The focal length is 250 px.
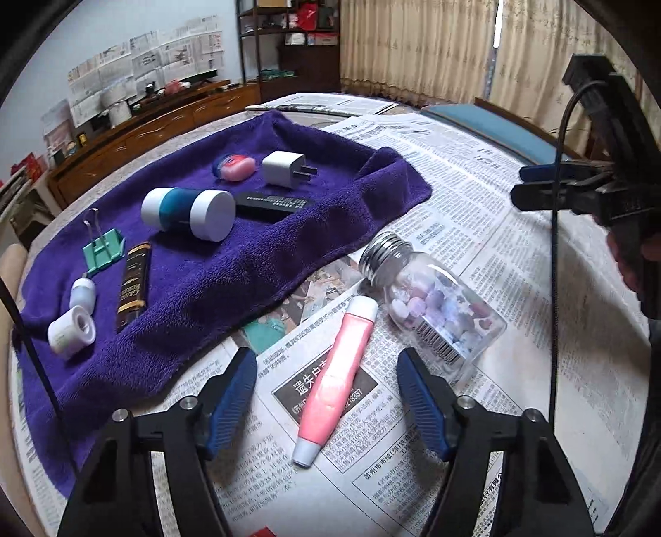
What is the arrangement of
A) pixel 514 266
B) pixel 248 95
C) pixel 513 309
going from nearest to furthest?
1. pixel 513 309
2. pixel 514 266
3. pixel 248 95

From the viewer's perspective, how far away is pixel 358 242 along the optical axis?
0.17 m

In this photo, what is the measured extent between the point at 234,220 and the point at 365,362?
0.460ft

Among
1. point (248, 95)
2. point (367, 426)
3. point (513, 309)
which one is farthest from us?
point (248, 95)

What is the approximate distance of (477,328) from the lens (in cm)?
9.9

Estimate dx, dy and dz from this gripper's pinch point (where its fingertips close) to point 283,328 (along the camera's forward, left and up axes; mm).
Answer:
(2, 23, 13)

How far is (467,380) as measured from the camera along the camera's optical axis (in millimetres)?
113

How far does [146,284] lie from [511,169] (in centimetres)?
45.7

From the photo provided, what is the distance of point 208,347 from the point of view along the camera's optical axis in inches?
4.92

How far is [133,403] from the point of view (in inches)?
3.80

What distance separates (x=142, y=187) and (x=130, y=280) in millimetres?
139

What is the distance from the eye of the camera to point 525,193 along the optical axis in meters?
0.12

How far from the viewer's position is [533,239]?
18.3 cm

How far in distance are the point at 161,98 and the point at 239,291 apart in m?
2.02

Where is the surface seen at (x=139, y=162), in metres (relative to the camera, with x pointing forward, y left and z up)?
(0.310, 0.322, 0.215)

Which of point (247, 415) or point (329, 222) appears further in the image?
point (329, 222)

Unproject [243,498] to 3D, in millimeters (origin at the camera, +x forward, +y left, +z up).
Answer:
(80, 37, -95)

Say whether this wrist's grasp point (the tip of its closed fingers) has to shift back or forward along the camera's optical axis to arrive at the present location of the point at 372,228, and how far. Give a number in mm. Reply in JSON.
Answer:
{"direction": "forward", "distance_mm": 42}

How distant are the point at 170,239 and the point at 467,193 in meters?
0.28

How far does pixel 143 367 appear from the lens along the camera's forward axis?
0.10m

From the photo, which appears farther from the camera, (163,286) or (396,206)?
(396,206)

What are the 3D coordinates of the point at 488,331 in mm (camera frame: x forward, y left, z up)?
(97, -73, -20)

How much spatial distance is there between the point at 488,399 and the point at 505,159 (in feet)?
1.29

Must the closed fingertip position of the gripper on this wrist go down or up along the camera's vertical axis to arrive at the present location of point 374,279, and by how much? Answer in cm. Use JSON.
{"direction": "up", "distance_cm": 3.9}

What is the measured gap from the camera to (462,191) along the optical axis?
22.1cm

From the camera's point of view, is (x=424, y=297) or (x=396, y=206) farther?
(x=396, y=206)

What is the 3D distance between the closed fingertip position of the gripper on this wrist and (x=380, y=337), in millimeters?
30
